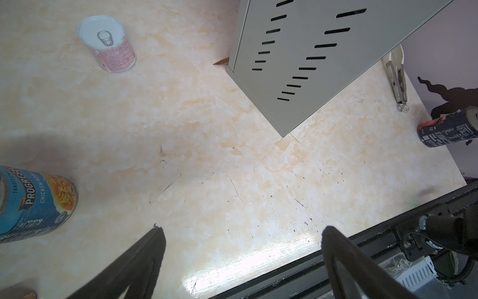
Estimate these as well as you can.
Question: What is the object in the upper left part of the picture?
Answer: It is a small pink can with a pull-tab lid.

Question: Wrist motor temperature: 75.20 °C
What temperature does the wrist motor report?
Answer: 75.20 °C

Question: Measured only along the gripper's pointing direction, how far away from the fingertips is the pink can at <107, 43> (mm)?
Answer: 290 mm

Question: How far should the fingers shift up or down, in the wrist frame, to be in line with the pink can at <107, 43> (mm)?
Answer: 101 mm up

Question: How far sideways must you move the gripper to be aligned with the pink can at <107, 43> (mm)?
Answer: 242 mm left

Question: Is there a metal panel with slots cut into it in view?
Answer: Yes, a grey panel with rows of dark slots is in view.

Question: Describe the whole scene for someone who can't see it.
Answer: A camera looks down on a pale, marbled tabletop with a slotted grey metal box at the top. Cans lie or stand around the table, including a blue one at the left edge and a dark one at the right, near a metal hand tool. Dark gripper fingers reach in from the bottom, and some cables and equipment show in the lower right corner.

